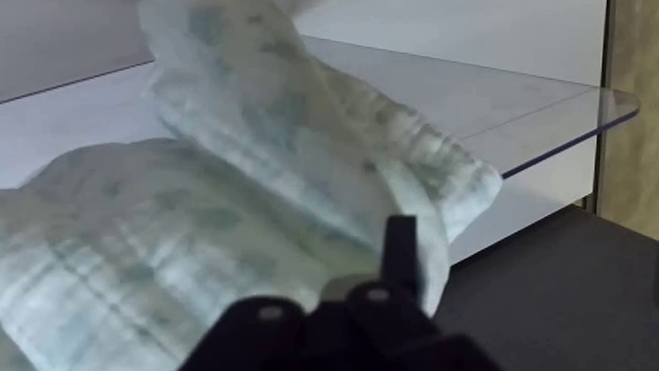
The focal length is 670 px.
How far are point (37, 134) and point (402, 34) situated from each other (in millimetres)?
370

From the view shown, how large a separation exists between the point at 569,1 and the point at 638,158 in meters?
1.943

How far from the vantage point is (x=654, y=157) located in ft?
8.667

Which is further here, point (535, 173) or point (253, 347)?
point (535, 173)

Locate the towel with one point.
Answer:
[197, 233]

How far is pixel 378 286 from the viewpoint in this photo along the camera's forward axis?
124 mm

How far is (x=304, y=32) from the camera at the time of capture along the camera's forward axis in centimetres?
66.0

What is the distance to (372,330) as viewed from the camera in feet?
0.369

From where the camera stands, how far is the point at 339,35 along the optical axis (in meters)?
0.684

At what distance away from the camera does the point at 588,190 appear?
3.430ft

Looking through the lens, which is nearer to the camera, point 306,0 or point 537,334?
point 306,0

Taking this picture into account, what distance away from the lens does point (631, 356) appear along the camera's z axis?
0.753 metres

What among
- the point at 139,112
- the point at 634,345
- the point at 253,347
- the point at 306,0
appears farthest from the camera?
the point at 634,345

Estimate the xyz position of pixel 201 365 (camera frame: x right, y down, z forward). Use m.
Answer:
(-0.019, 0.027, 0.104)

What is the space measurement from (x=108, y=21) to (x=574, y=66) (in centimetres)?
63.1

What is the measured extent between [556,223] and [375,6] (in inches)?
19.13

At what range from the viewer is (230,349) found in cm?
10.8

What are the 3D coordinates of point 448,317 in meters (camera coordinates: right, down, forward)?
(0.151, 0.166, 0.834)
